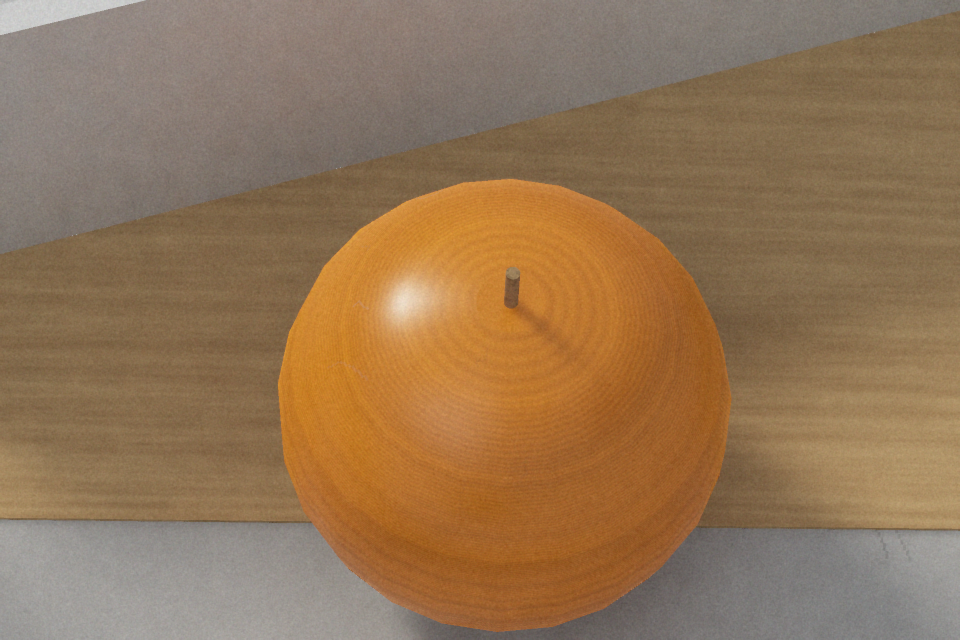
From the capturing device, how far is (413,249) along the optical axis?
47.7cm

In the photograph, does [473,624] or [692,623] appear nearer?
[473,624]

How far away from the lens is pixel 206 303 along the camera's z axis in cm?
55.4

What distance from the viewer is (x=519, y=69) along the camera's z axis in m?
0.56

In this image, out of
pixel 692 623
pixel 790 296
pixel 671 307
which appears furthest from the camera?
pixel 790 296

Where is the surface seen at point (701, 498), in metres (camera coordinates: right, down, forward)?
(0.040, 0.032, 0.485)

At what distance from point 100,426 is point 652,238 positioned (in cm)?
12.4

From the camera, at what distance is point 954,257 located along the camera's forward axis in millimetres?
564

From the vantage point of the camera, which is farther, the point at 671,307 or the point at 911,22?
the point at 911,22

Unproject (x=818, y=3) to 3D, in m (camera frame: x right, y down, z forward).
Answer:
(0.073, -0.068, 0.574)

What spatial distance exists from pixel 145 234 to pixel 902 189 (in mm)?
161

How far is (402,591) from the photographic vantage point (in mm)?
483

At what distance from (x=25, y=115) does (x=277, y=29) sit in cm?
5.2

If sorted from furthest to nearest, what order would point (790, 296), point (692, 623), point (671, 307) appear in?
point (790, 296), point (692, 623), point (671, 307)

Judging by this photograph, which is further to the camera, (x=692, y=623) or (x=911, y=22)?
(x=911, y=22)

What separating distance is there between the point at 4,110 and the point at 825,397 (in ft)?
0.57

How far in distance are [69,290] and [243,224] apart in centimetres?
3.9

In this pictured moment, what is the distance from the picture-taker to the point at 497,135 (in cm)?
57.6

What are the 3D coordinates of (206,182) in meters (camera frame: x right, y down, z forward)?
(-0.057, -0.029, 0.560)

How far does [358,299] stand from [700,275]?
109mm

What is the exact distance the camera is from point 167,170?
0.55 m

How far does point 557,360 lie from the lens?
46.3 centimetres

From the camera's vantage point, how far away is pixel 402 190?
0.57m
